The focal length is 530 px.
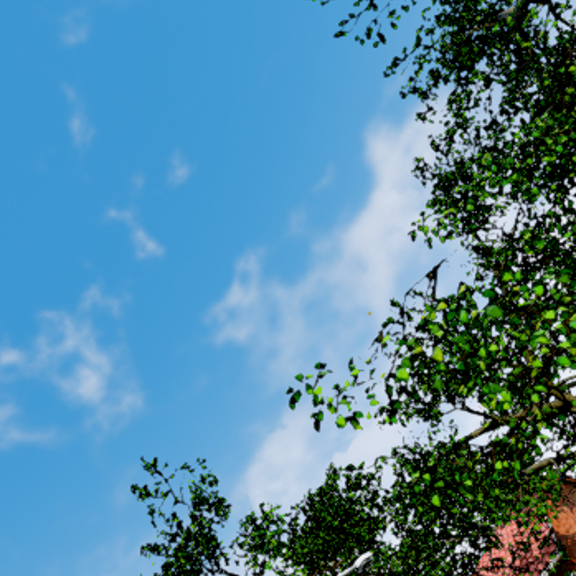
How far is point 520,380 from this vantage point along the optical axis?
6.42 m

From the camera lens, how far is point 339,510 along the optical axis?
18396mm

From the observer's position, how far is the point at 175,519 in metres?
13.4

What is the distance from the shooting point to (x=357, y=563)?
11426 mm

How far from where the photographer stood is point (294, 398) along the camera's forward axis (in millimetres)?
4863

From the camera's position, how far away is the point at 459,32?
1509 cm

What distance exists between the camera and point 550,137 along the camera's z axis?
943 cm

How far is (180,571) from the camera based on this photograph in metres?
13.1

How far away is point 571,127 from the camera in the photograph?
8.91m
